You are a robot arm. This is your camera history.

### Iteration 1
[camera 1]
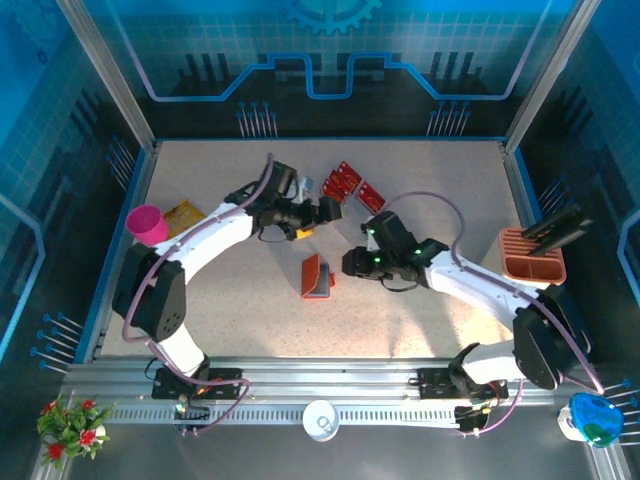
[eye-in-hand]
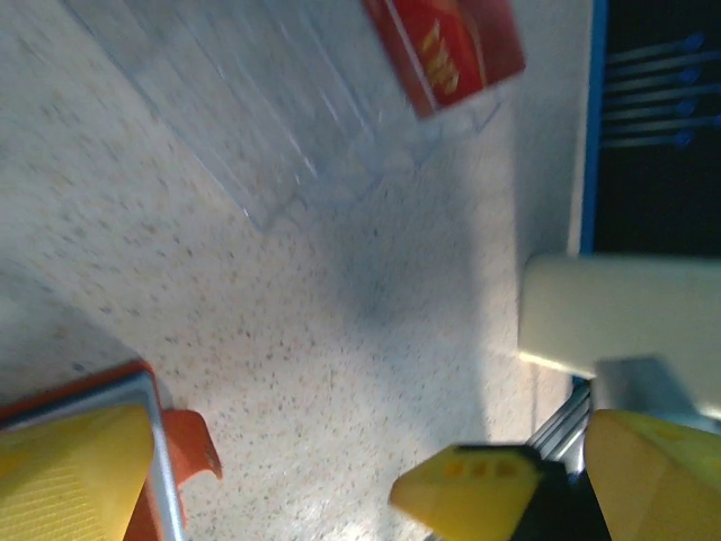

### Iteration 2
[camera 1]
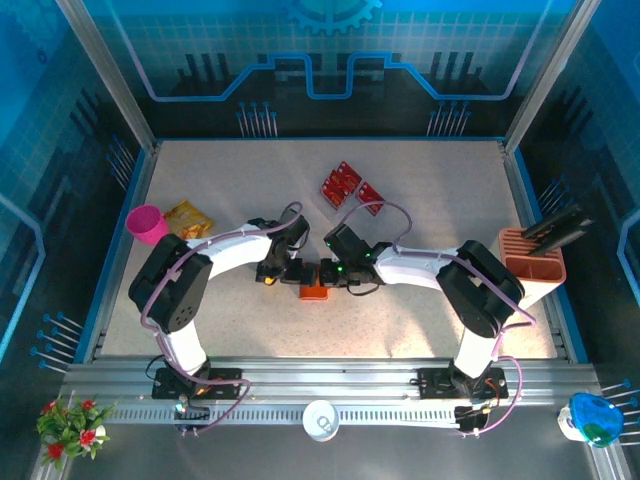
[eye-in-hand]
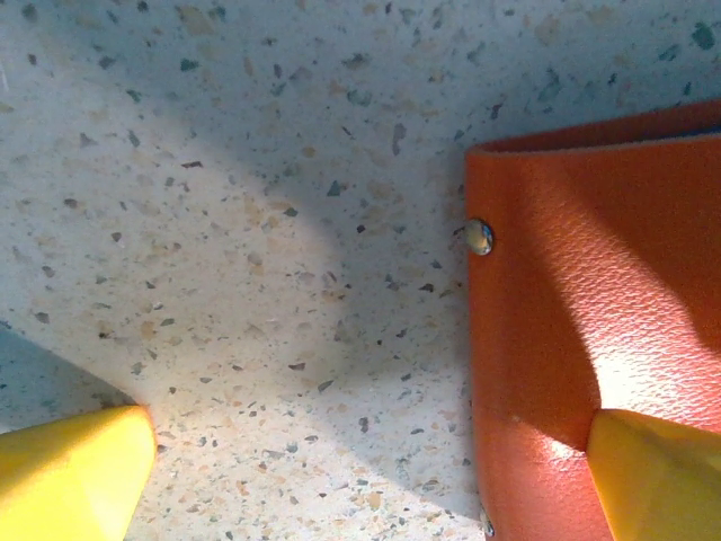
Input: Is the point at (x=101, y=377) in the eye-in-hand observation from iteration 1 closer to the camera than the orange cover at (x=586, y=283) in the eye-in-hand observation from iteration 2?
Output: Nope.
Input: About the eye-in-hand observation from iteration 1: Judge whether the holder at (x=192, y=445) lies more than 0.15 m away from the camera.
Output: Yep.
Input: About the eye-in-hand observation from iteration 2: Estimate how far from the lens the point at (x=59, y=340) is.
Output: 0.082 m.
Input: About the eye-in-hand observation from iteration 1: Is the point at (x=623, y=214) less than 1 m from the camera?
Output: Yep.
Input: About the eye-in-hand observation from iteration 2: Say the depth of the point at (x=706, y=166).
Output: 0.067 m.
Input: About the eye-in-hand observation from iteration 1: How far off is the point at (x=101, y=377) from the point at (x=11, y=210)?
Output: 0.078 m.
